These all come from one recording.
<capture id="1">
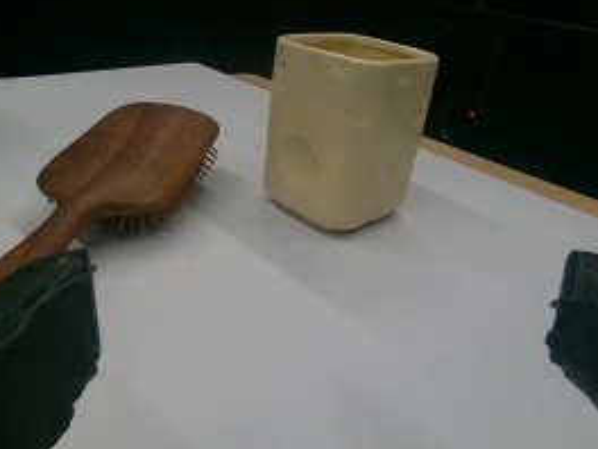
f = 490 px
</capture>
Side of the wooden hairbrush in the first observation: left.
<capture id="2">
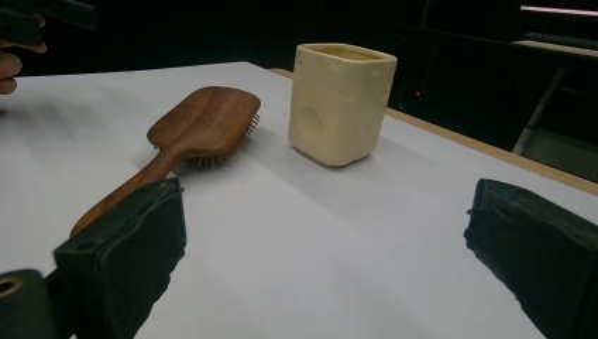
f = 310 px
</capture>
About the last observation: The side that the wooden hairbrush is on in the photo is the left.
